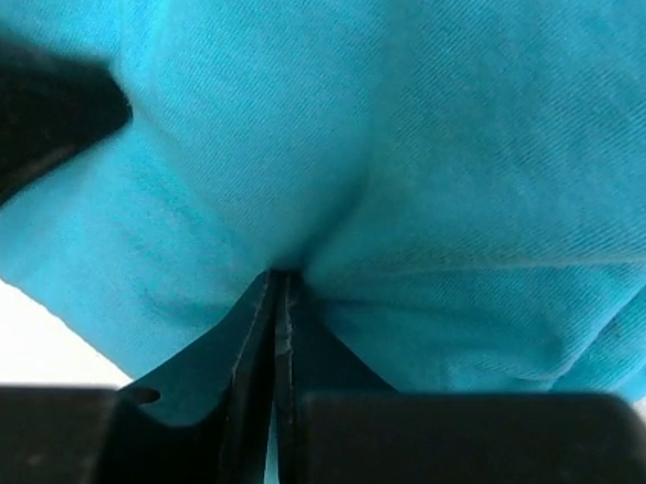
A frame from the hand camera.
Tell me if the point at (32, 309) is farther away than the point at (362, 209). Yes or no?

yes

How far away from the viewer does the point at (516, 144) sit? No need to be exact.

10 cm from the camera.

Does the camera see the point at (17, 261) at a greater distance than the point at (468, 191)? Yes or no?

yes

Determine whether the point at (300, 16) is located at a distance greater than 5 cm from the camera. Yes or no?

yes

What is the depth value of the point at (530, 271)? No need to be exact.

It's about 11 cm away.

